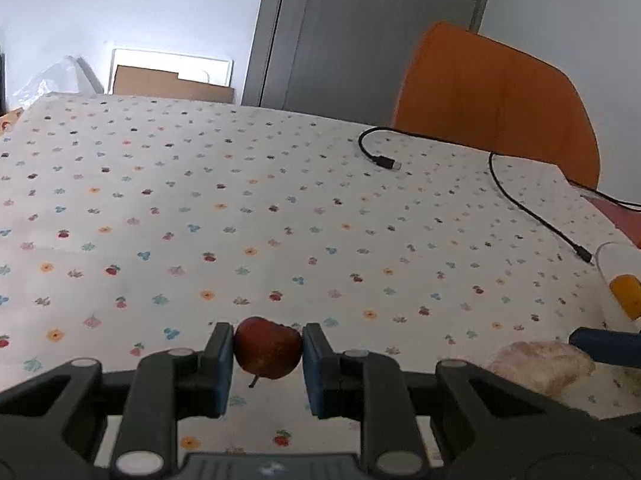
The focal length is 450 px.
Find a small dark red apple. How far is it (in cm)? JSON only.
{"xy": [266, 348], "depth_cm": 14.0}
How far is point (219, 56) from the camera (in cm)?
157.1
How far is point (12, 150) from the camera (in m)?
0.313
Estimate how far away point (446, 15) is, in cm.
152.4
